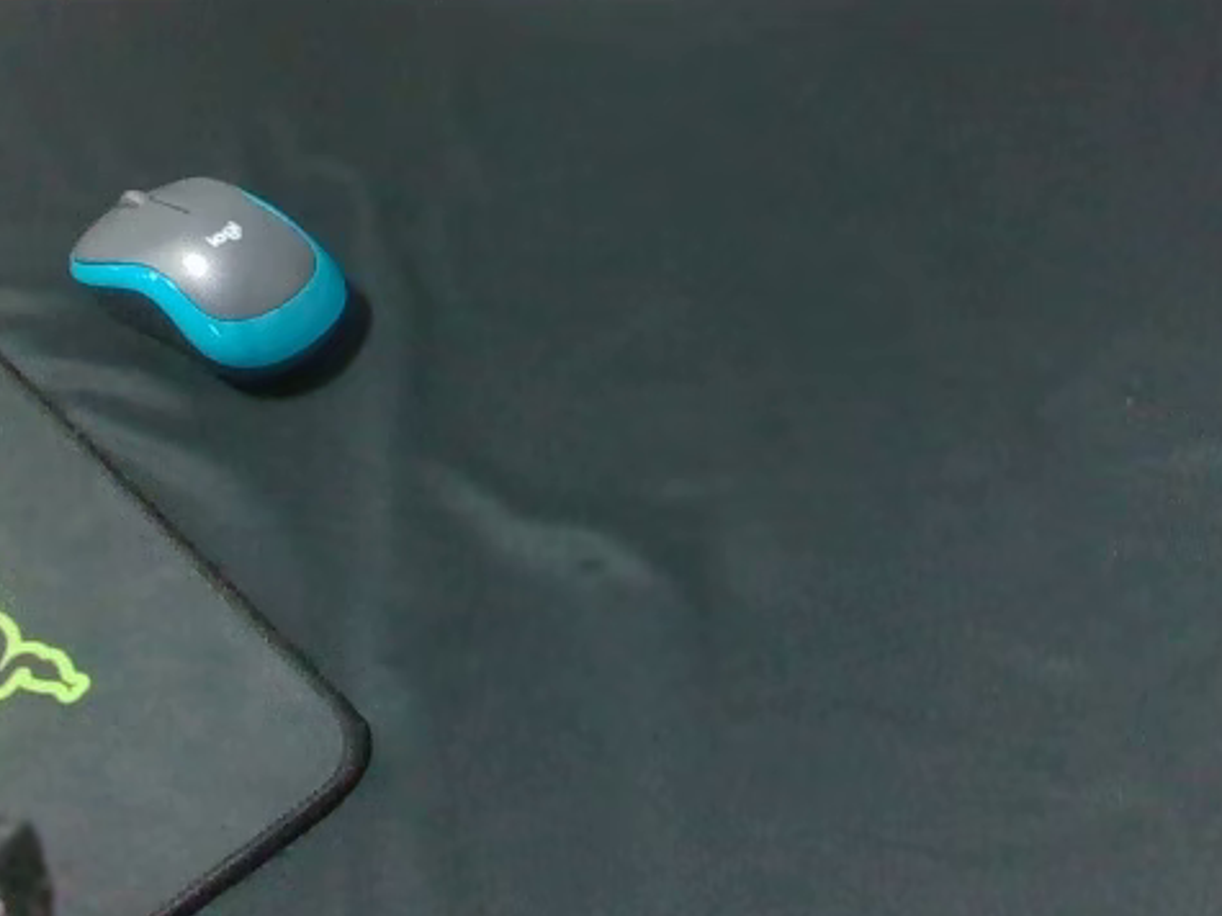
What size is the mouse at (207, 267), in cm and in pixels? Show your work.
True size ≈ 8.0 cm
Edges: (115, 206), (323, 344)
Apparent size = √((323 − 115)² + (344 − 206)²) = 250 px
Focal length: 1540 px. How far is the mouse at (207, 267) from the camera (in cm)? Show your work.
Distance from the camera = focal length × true size / apparent size = 1540 × 8.0 / 250 = 49.3 cm
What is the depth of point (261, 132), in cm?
57.3
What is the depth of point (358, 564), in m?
0.44
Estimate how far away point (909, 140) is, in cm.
55.7
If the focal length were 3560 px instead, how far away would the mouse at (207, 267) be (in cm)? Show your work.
Distance from the camera = focal length × true size / apparent size = 3560 × 8.0 / 250 = 113.9 cm
